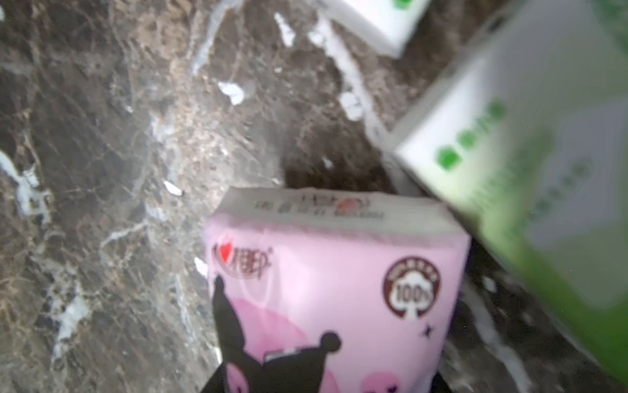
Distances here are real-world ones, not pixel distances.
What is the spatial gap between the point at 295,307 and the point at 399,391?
0.081 feet

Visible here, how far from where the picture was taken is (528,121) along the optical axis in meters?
0.069

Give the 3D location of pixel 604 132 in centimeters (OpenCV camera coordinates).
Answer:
(5.9, -1.2, 6.8)

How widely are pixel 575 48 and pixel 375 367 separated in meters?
0.069

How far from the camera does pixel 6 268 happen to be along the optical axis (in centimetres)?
12.8

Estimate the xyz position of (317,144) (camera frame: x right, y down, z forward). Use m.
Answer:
(0.001, -0.015, 0.104)

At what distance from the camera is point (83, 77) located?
4.23 inches

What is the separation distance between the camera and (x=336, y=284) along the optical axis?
0.064m

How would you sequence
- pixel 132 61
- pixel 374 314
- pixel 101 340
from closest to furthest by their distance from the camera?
pixel 374 314, pixel 132 61, pixel 101 340

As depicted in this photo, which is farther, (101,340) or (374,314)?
(101,340)

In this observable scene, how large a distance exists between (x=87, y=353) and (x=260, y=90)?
4.36 inches

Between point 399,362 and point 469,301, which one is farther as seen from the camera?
point 469,301

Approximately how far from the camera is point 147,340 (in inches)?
5.06

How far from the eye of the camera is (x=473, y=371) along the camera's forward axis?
0.381 feet

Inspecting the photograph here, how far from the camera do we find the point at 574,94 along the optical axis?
0.067 meters

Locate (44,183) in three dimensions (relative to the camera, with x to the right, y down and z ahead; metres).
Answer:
(-0.090, -0.004, 0.118)

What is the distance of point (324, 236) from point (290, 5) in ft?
0.214

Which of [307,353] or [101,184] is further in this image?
[101,184]

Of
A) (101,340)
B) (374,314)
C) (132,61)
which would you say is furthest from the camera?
(101,340)

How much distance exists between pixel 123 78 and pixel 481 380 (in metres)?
0.146

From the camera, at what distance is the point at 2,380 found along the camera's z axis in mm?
141

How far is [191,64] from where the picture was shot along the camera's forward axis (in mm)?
103
